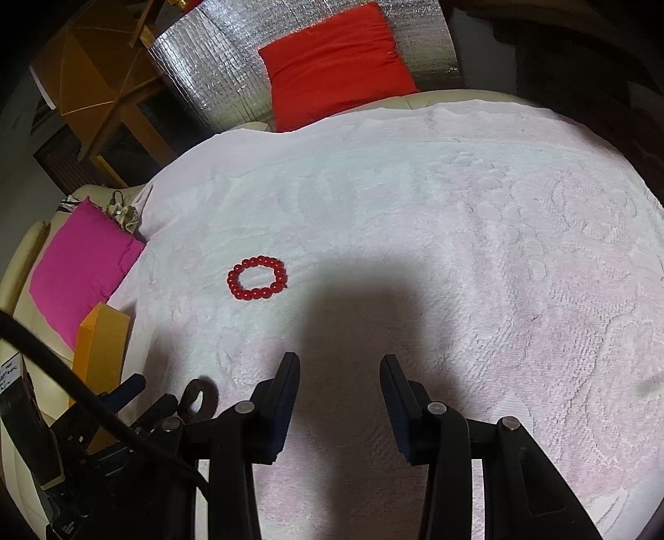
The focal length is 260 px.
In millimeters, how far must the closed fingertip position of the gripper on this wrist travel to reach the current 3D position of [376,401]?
39

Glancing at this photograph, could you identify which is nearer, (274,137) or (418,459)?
(418,459)

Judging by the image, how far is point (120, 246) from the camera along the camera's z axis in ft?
1.608

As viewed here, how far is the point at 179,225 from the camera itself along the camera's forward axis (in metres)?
0.468

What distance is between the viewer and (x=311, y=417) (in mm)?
149

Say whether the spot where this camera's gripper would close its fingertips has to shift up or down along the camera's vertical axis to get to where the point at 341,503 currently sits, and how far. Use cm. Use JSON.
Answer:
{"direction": "down", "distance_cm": 8.9}

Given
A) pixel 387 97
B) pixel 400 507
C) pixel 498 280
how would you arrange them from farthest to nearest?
pixel 387 97, pixel 498 280, pixel 400 507

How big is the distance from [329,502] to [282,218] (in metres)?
0.271

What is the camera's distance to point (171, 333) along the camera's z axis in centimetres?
25.8

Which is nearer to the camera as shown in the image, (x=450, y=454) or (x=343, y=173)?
(x=450, y=454)

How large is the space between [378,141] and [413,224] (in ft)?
0.567

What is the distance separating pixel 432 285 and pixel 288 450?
149 mm

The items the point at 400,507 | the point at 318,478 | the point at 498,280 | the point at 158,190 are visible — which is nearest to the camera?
the point at 400,507

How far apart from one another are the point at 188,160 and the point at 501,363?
76.4 cm

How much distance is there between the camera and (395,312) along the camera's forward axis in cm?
16.7

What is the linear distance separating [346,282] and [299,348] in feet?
0.200

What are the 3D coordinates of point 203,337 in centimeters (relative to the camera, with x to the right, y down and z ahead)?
(-13.3, 4.5, 22.8)

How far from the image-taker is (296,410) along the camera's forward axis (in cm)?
15.6

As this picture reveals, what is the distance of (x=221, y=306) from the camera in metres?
0.237

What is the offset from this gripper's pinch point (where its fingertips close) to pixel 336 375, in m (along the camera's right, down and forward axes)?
(-0.001, 0.017, 0.029)

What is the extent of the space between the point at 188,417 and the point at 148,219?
64.8 cm

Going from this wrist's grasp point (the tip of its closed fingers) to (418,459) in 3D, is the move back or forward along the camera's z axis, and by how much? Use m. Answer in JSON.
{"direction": "back", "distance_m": 0.066}

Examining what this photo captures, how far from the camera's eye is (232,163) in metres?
0.458

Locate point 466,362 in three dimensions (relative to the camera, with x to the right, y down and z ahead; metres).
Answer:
(0.078, 0.042, 0.134)

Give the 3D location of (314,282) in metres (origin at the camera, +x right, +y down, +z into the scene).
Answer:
(-0.018, -0.008, 0.205)

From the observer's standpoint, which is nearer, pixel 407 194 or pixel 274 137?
pixel 407 194

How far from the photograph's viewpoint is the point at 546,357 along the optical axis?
0.369ft
